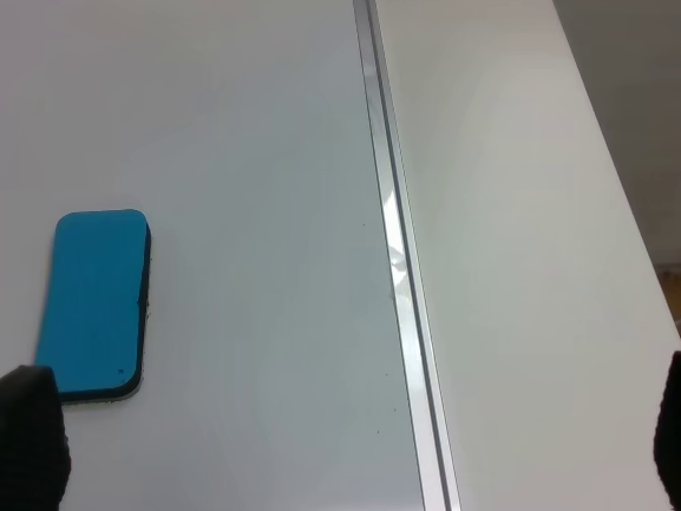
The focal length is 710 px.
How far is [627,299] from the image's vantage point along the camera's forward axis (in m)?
0.427

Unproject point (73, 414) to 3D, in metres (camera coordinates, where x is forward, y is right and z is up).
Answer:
(0.374, -0.138, -0.083)

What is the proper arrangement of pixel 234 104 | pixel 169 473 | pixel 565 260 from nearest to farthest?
pixel 169 473
pixel 565 260
pixel 234 104

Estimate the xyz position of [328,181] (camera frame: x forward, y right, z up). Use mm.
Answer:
(474, -8, 50)

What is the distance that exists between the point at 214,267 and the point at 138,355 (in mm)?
71

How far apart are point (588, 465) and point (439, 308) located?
0.115 metres

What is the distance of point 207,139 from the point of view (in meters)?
0.491

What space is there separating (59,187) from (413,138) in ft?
0.785

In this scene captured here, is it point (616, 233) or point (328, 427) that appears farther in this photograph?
point (616, 233)

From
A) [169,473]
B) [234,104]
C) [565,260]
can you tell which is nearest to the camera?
[169,473]

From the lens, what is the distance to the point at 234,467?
0.359m

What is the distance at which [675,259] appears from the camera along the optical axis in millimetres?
1298

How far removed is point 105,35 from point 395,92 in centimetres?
22.8

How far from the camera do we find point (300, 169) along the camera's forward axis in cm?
47.9

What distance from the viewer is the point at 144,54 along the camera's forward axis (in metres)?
0.541

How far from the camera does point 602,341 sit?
40.9 centimetres

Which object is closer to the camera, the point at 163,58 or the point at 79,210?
the point at 79,210

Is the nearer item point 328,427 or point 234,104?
point 328,427

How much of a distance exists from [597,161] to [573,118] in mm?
44

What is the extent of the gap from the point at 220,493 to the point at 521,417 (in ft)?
0.526

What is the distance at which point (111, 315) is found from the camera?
1.314ft

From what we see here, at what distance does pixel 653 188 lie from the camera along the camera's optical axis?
1122 millimetres

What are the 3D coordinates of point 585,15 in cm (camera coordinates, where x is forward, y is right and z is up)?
(82.9, 28.4, 27.8)
